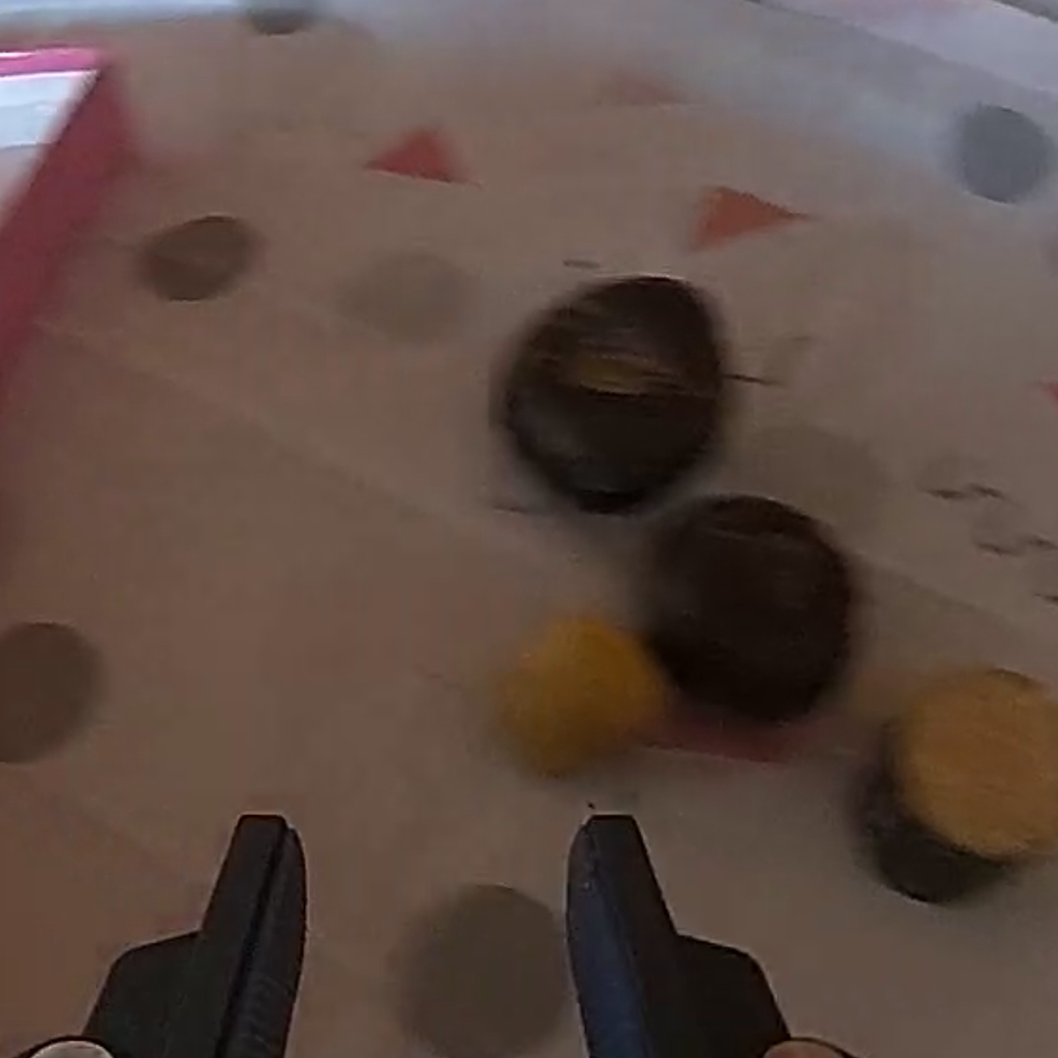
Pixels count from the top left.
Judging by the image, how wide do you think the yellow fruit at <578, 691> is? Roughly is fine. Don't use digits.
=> one inch
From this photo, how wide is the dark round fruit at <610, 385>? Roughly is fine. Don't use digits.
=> two inches
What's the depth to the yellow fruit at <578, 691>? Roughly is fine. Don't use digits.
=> seven inches
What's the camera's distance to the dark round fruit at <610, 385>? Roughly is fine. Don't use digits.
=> nine inches
